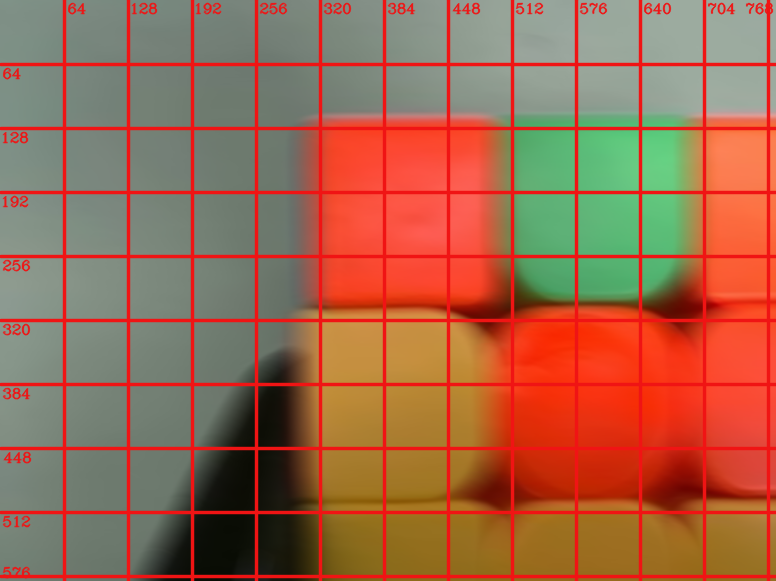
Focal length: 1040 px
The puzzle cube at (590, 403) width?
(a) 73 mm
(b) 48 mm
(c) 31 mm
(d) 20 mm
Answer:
(d) 20 mm
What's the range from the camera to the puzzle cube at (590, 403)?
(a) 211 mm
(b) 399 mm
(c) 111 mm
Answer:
(c) 111 mm
